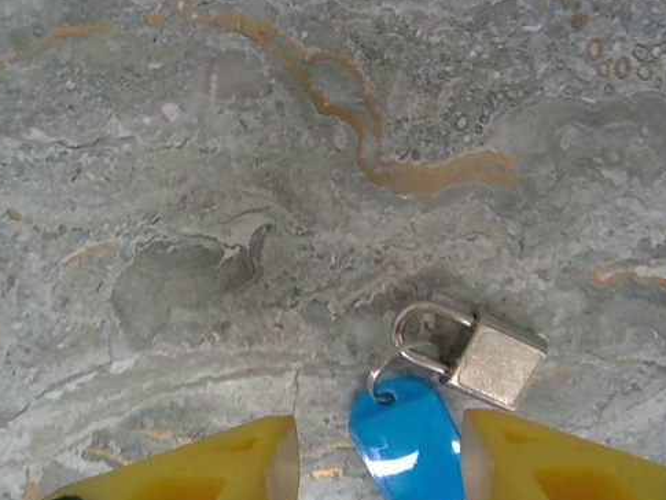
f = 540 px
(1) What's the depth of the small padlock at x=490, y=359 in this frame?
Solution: 118 millimetres.
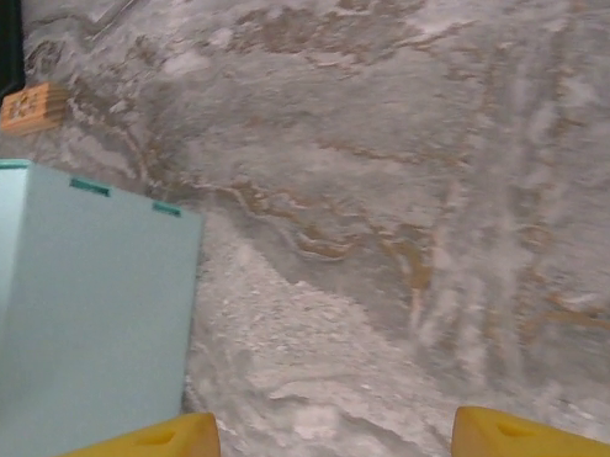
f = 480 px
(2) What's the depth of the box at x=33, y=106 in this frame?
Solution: 371 millimetres.
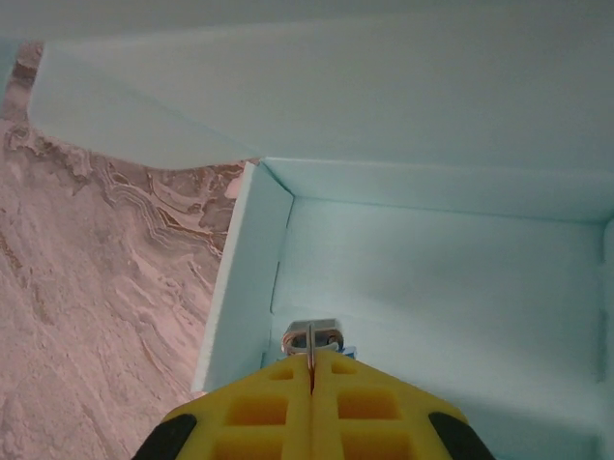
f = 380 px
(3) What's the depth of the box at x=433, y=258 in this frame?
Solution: 177 millimetres.
